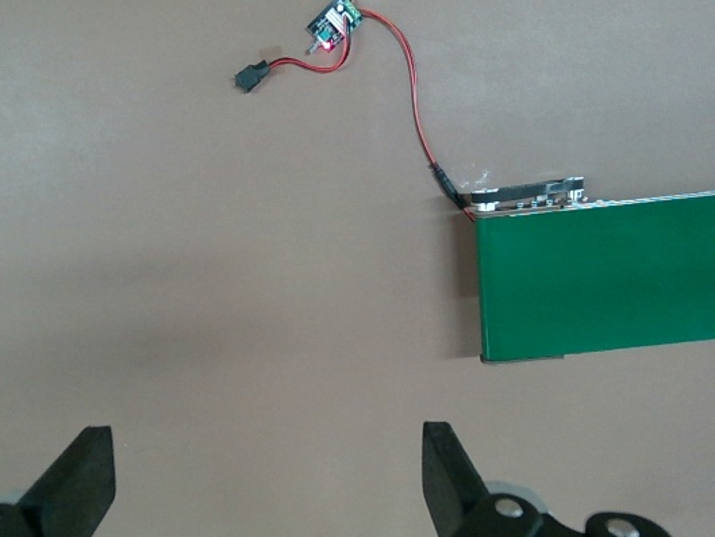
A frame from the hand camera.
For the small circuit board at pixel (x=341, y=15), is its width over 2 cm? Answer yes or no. yes
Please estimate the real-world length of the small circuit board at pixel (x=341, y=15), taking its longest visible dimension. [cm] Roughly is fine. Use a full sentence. In real life, the small circuit board at pixel (x=341, y=15) is about 7 cm long.
